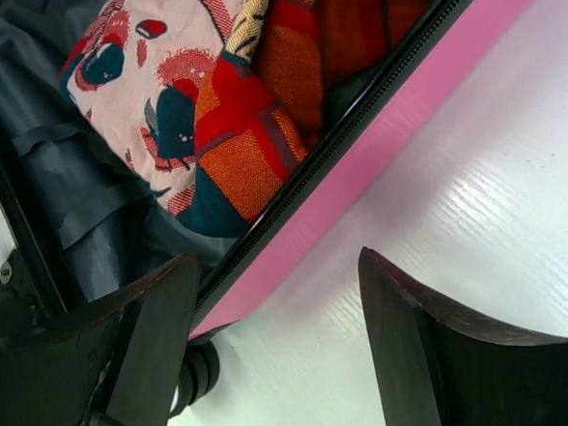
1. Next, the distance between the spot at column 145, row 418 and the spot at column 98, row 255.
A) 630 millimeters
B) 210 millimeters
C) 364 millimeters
B) 210 millimeters
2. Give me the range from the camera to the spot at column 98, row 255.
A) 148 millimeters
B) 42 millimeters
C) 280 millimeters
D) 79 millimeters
C) 280 millimeters
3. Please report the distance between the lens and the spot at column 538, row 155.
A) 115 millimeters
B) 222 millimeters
B) 222 millimeters
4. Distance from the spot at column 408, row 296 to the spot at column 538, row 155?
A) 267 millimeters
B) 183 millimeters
B) 183 millimeters
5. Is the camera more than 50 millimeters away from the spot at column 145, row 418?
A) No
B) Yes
B) Yes
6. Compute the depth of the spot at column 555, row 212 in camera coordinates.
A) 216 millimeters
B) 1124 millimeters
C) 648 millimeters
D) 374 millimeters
A) 216 millimeters
